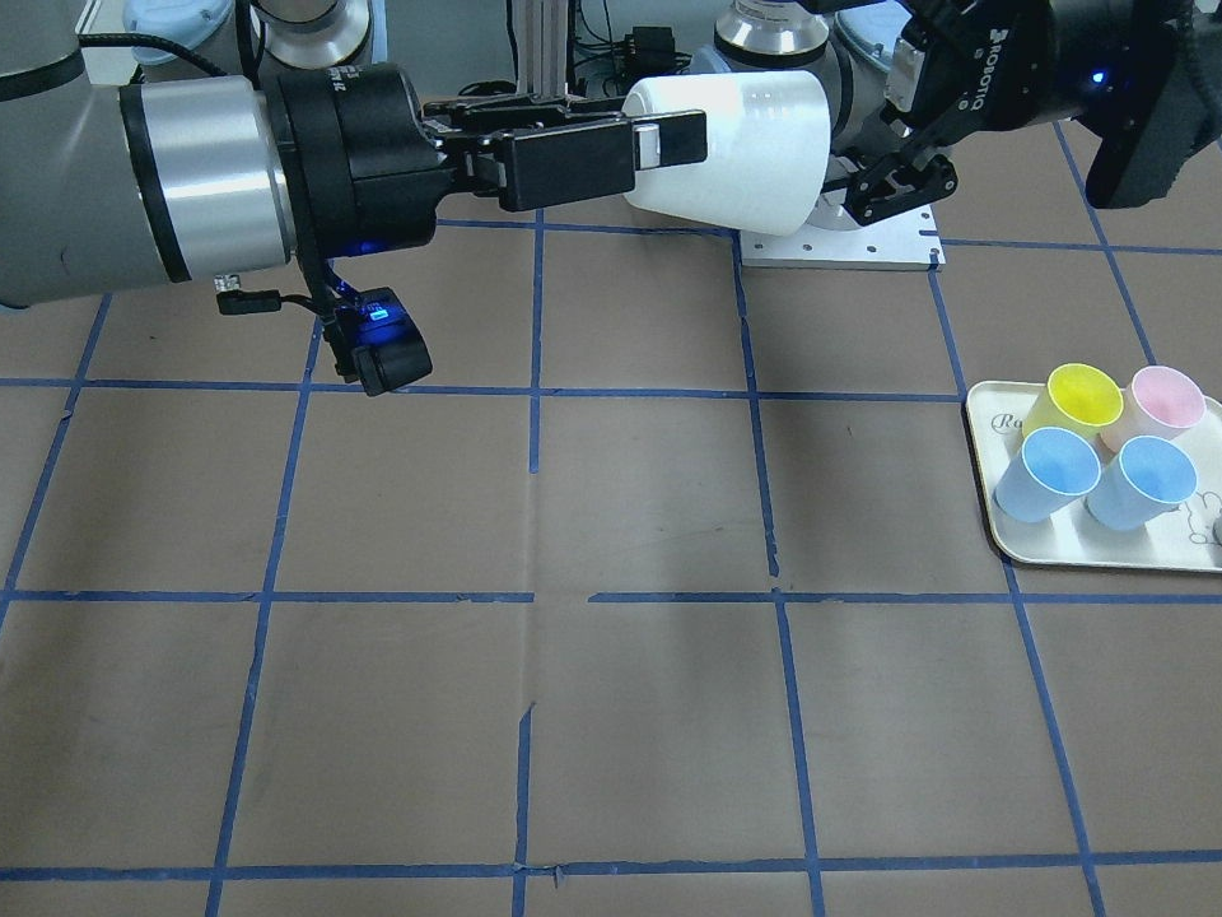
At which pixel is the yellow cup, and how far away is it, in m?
(1076, 395), 0.942 m
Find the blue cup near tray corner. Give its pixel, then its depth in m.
(1052, 466), 0.906 m
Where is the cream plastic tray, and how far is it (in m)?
(1186, 539), 0.911 m
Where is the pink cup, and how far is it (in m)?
(1161, 401), 0.943 m
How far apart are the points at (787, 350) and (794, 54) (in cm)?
31.0
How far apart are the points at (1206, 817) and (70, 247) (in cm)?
93.7
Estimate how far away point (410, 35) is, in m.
2.303
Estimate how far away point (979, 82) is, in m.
0.434
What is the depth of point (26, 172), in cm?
30.8
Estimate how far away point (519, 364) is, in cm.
98.8
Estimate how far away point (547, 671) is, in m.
0.819
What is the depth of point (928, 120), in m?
0.441
